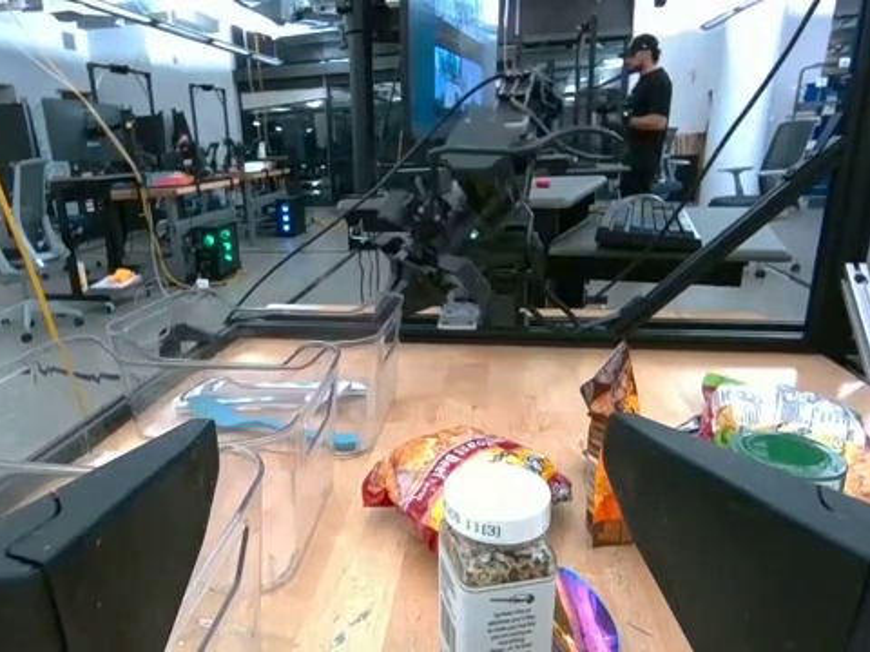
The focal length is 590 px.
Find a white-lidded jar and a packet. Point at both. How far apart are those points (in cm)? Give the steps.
White-lidded jar: pixel (499, 562), depth ≈ 24.0 cm
Packet: pixel (406, 477), depth ≈ 40.7 cm
Gap in the image plane ≈ 2.3 cm
Depth gap = 40.7 - 24.0 = 16.7 cm
Distance = sqrt(gap in the image plane^2 + depth gap^2) = sqrt(2.3^2 + 16.7^2) = 16.9 cm
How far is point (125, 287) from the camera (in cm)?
395.0
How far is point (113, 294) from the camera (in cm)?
396.2
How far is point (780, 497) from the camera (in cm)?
7.0
